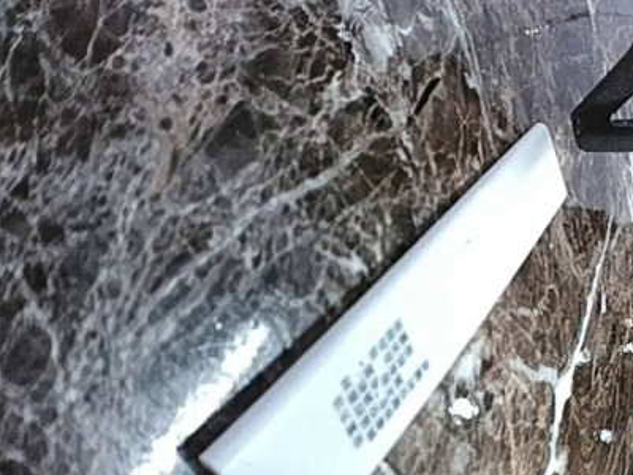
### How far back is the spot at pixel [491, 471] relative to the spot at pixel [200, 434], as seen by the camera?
approx. 5.7 centimetres

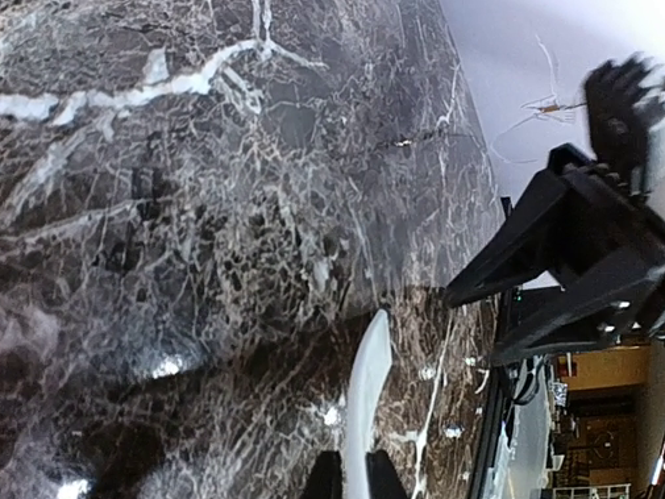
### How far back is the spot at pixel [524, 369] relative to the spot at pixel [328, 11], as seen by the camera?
approx. 25.8 centimetres

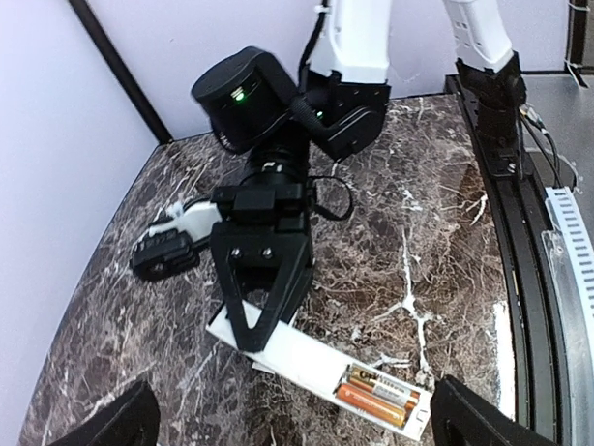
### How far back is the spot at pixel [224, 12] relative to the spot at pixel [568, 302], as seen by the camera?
approx. 31.6 centimetres

